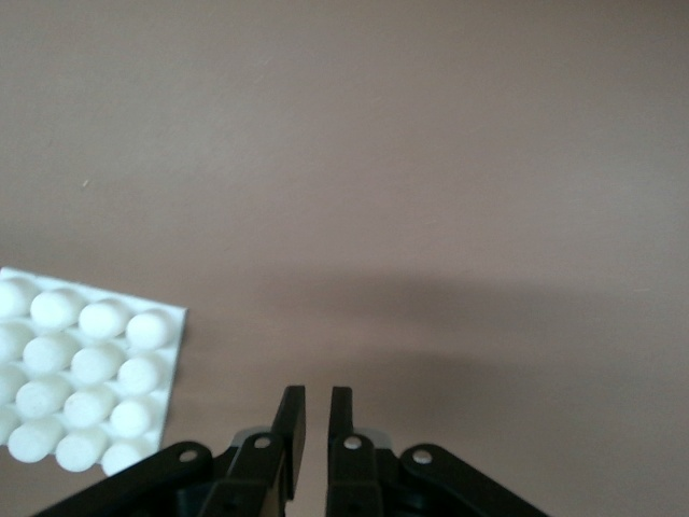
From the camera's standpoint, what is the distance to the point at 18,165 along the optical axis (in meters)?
0.278

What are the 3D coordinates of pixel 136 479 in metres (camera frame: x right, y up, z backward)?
(-0.051, -0.053, -0.100)

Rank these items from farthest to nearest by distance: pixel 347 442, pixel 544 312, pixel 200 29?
pixel 544 312
pixel 200 29
pixel 347 442

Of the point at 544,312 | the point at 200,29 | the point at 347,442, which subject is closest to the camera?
the point at 347,442

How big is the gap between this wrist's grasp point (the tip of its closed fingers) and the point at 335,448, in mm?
49

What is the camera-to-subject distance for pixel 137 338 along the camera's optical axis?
0.886 ft

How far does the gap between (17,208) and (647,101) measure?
43.9 centimetres

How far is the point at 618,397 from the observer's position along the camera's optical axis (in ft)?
1.009

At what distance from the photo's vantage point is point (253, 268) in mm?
290

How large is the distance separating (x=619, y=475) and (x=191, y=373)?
329mm

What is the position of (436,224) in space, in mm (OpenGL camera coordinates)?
(62, 25, -291)

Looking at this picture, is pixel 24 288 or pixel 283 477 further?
pixel 24 288

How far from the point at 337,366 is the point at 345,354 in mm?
10

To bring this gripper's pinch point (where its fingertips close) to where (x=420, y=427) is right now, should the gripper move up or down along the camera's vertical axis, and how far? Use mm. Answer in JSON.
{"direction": "down", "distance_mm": 63}

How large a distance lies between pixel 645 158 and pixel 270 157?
26.1 centimetres

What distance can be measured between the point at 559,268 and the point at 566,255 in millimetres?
11

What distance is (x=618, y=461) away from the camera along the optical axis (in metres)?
0.313

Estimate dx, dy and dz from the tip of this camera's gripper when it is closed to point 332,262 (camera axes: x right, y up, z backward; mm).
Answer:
(0, 58, -127)

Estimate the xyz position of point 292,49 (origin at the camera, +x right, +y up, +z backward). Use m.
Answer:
(-0.037, 0.140, -0.276)

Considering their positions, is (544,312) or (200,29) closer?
(200,29)

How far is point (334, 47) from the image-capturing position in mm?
276

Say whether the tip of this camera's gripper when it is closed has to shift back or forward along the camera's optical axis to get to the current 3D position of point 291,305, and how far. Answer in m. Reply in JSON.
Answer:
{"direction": "forward", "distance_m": 0.129}

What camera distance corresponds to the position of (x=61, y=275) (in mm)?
285

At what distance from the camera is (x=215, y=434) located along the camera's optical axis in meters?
0.301

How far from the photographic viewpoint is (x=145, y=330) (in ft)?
0.888

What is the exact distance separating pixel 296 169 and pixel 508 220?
15.2 centimetres

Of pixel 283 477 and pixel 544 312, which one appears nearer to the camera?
pixel 283 477
